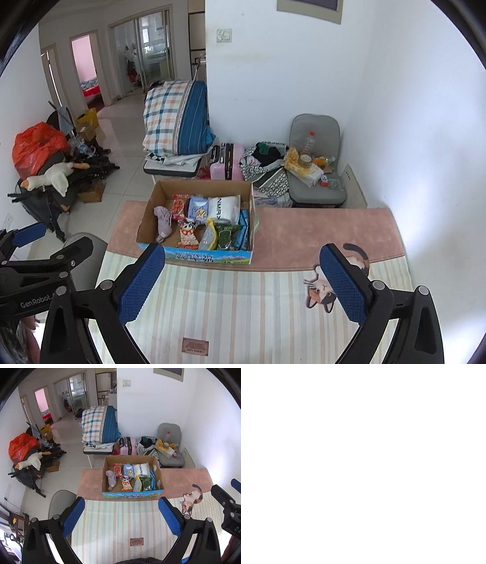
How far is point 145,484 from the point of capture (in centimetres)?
54.5

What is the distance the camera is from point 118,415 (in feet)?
3.449

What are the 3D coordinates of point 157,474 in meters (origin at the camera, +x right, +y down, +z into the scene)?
(0.231, 0.027, 0.566)

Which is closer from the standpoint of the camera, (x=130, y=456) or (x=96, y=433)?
(x=130, y=456)

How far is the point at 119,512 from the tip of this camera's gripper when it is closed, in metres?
0.425

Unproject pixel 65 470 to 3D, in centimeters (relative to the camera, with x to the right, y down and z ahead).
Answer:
(-108.2, 0.1, 155.3)

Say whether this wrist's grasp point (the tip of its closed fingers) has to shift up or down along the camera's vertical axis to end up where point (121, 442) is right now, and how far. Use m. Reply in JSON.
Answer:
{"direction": "up", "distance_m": 0.403}

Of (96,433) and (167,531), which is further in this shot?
(96,433)

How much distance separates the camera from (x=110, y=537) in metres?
0.412

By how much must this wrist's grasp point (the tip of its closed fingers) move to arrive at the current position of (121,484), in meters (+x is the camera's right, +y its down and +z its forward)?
(0.001, 0.054, 0.466)

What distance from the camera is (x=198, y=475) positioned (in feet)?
2.080

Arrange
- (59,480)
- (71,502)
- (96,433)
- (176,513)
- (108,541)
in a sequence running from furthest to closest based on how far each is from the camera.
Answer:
1. (59,480)
2. (96,433)
3. (71,502)
4. (108,541)
5. (176,513)

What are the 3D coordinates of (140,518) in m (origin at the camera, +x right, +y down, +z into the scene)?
(0.113, 0.278, 0.476)

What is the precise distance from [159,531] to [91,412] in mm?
1481

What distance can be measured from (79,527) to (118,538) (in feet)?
0.787

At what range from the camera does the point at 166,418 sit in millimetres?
1010

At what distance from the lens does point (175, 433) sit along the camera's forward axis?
3.650ft

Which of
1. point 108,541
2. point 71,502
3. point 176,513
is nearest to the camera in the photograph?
point 176,513

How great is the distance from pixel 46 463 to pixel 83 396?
329.9 cm

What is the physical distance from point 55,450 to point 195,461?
7.907 ft

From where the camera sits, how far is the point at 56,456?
1569 mm

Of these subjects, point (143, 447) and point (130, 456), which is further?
point (143, 447)

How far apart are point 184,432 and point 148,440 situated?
23.52 inches

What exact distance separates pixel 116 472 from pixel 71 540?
1.774 feet

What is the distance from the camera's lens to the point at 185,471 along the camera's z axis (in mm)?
661

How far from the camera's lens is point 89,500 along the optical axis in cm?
53.8

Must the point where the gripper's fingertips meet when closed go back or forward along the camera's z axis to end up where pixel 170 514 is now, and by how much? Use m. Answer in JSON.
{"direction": "back", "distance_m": 0.049}
